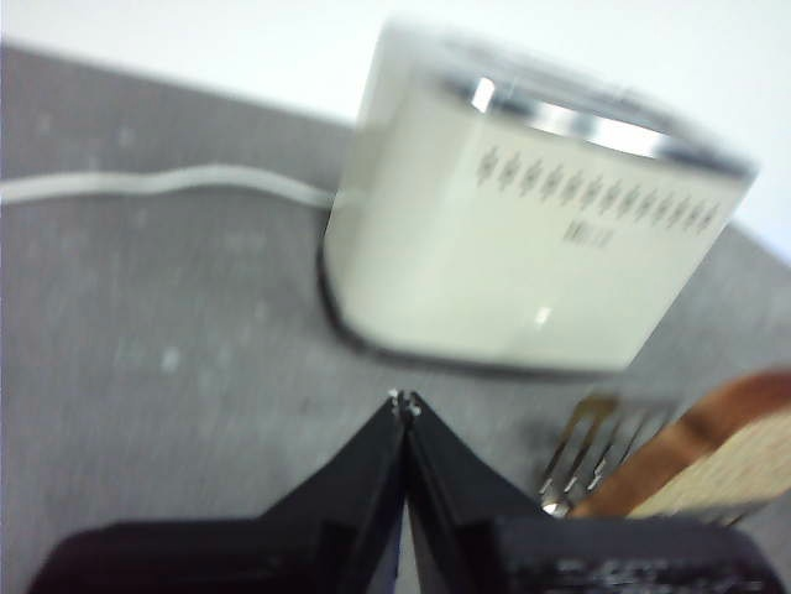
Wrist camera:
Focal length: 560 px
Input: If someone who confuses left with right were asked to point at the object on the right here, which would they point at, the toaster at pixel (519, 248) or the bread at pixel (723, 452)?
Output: The toaster
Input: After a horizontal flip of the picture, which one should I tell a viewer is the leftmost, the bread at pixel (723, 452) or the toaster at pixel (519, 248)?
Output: The bread
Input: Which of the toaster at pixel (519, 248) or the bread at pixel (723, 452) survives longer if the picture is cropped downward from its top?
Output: The bread
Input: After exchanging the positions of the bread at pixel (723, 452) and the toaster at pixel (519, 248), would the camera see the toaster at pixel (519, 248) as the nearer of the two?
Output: Yes
